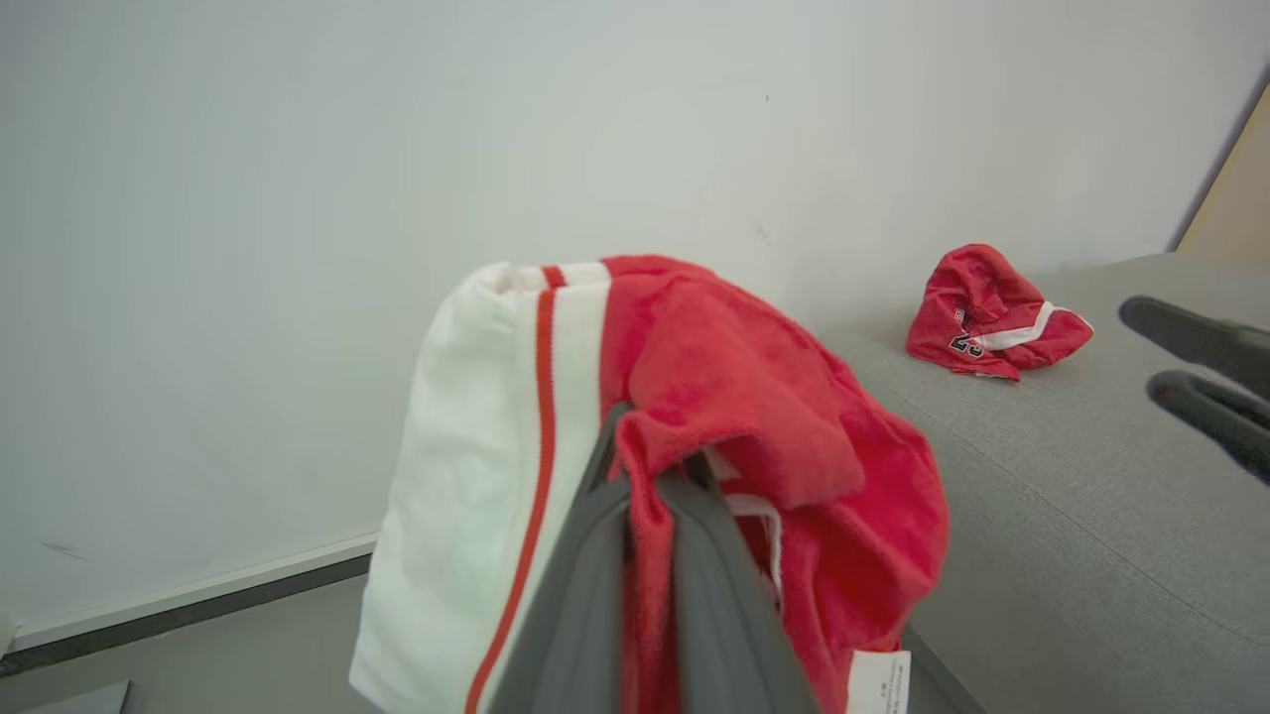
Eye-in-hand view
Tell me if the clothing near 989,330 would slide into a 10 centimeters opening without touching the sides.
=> no
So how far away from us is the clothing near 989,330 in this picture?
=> about 20.9 inches
